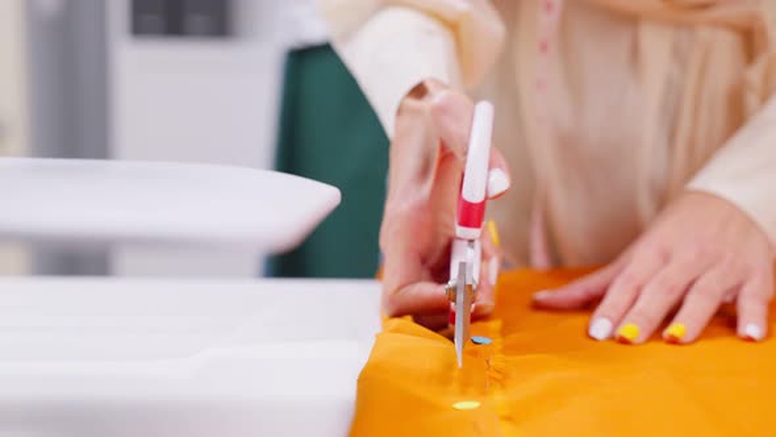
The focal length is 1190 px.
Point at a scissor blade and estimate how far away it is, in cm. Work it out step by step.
Pixel: (462, 309)
Endpoints: (459, 366), (463, 262)
Apparent span = sqrt((463 - 459)^2 + (366 - 262)^2) = 104 px
Real span ≈ 5.5 cm
Distance = focal length * real span / apparent span = 1190 * 5.5 / 104 = 62.9 cm
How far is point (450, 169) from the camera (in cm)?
75.0
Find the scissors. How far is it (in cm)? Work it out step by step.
Pixel: (470, 228)
Endpoints: (459, 365), (483, 102)
Apparent span = sqrt((483 - 459)^2 + (365 - 102)^2) = 264 px
Real span ≈ 14.0 cm
Distance = focal length * real span / apparent span = 1190 * 14.0 / 264 = 63.1 cm
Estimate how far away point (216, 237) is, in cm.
55.1
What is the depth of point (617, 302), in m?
0.755
